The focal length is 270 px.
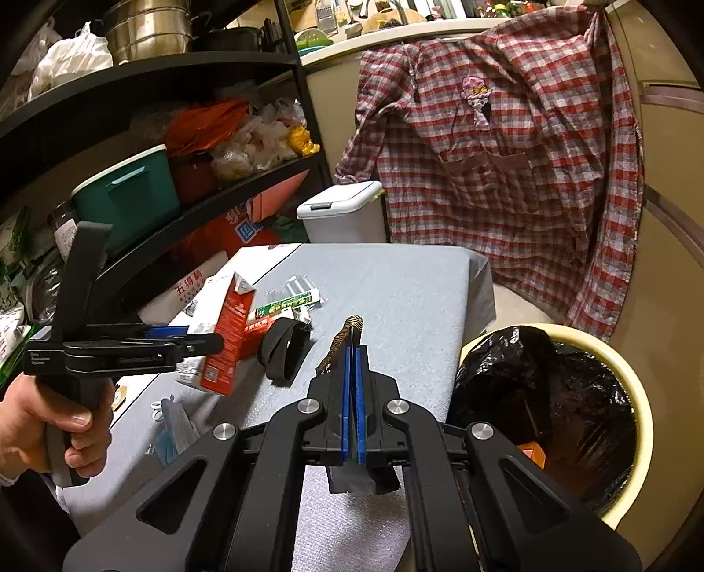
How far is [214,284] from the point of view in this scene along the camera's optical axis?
0.252 meters

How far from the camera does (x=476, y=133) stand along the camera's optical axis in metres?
0.574

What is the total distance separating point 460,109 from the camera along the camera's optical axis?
57.0 cm

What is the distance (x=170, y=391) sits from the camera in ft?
0.929

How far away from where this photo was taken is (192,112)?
45.8 cm

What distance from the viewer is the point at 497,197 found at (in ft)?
2.073

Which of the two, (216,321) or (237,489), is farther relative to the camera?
(216,321)

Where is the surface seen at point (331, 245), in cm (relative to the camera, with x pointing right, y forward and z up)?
(-4.1, 53.1, 8.6)

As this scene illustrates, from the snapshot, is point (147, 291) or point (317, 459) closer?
point (317, 459)

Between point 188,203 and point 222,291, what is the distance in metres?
0.468

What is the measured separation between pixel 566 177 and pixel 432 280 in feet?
1.100

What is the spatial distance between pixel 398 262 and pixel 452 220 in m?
0.476

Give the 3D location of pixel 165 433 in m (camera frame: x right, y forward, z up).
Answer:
(-0.201, 0.207, -0.156)

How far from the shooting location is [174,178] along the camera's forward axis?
1.632 ft

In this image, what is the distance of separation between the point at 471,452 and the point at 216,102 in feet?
2.654

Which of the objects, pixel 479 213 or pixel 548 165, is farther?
pixel 479 213

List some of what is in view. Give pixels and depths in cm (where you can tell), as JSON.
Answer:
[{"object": "white lidded bin", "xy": [343, 211], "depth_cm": 65.6}, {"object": "teal lidded box", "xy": [127, 193]}, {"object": "black folded band", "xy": [286, 352]}, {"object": "carton", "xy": [229, 339], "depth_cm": 22.8}, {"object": "red plaid shirt", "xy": [506, 154], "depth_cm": 51.2}, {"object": "black bag", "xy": [528, 374], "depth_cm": 24.0}]

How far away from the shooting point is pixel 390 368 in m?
0.260
